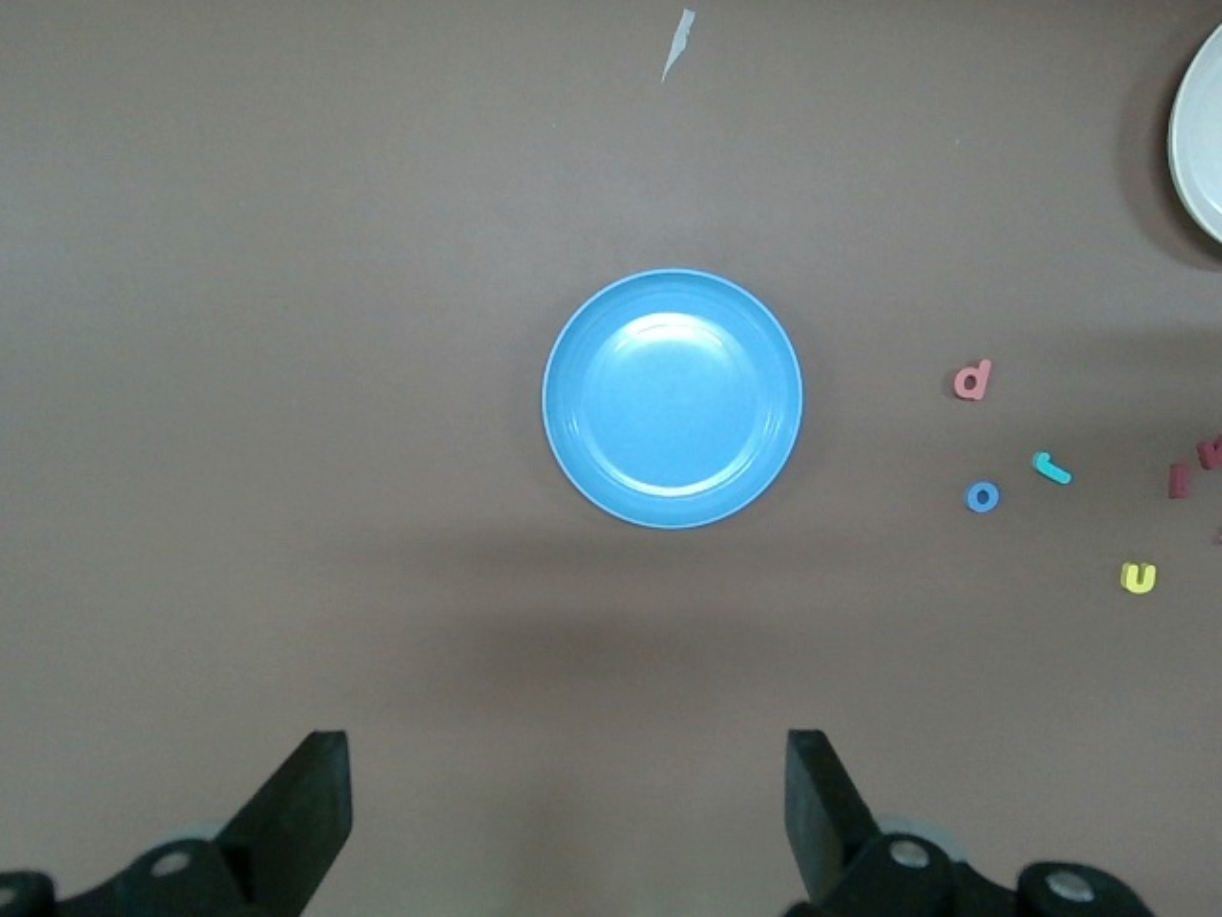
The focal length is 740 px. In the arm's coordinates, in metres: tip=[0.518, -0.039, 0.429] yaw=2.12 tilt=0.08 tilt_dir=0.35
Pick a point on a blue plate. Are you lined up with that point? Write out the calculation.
Blue plate: at (673, 381)
Where the gripper would land: (612, 454)
Offset right in the picture ≈ 0.048 m
Offset up in the picture ≈ 0.056 m
Picture right, in the arm's axes = (cos(yaw), sin(yaw)) = (cos(2.12), sin(2.12)) = (-0.522, 0.853)
Picture up, in the arm's axes = (-sin(yaw), cos(yaw)) = (-0.853, -0.522)
Move = offset right × picture right + offset up × picture up = 0.048 × (-0.522, 0.853) + 0.056 × (-0.853, -0.522) = (-0.073, 0.012) m
Goal = tip + move = (0.518, -0.039) + (-0.073, 0.012) = (0.445, -0.027) m
Distance to move = √((-0.073)² + 0.012²) = 0.074 m
Lined up (within 0.02 m)? 0.074 ≥ 0.02, so no
